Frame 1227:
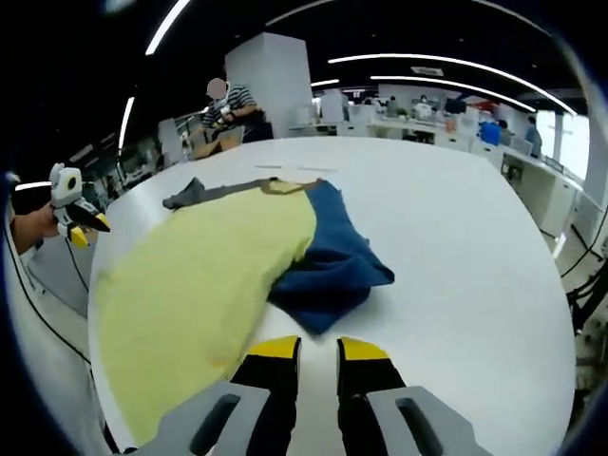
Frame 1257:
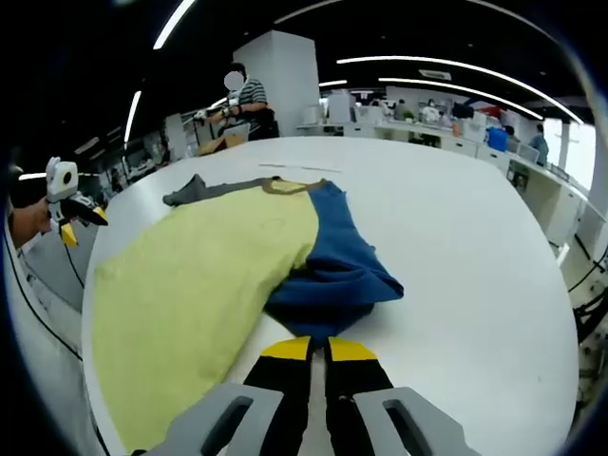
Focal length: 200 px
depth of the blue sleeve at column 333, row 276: 0.14 meters
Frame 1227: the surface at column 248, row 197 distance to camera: 0.34 meters
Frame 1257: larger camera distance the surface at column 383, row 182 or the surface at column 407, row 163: the surface at column 407, row 163
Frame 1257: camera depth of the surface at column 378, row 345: 0.11 meters
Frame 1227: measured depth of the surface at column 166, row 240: 0.24 meters
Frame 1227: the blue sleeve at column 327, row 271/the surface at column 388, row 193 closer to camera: the blue sleeve at column 327, row 271
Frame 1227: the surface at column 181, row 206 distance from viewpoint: 0.39 meters
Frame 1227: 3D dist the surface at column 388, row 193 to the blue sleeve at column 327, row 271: 0.23 meters
